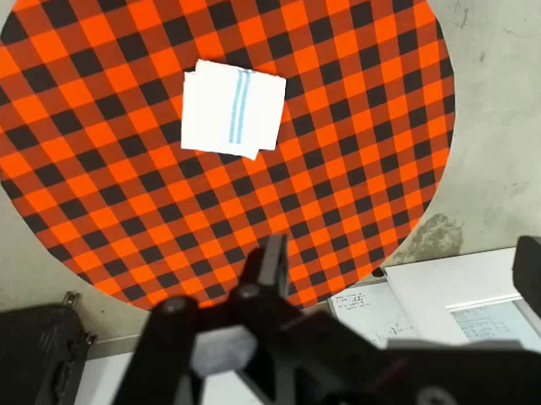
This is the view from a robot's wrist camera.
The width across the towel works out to 0.18 m.
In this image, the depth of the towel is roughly 0.77 m.
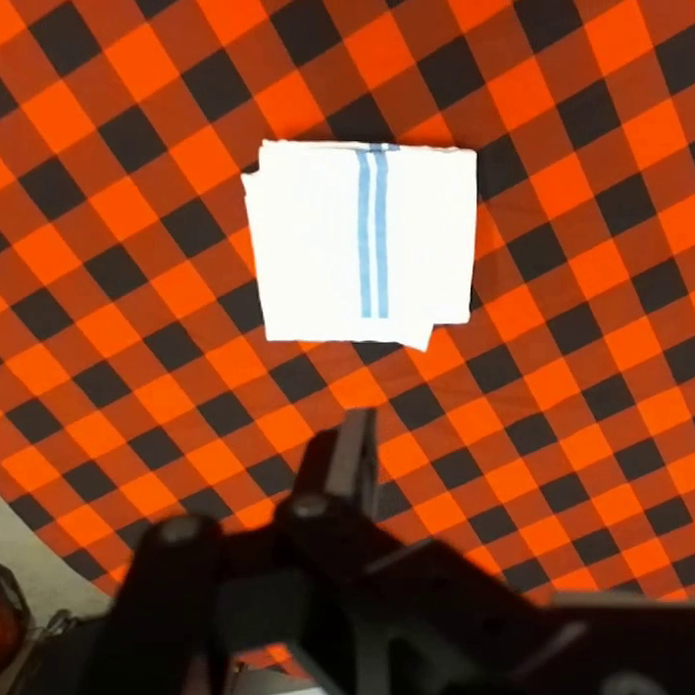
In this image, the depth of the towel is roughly 0.57 m.
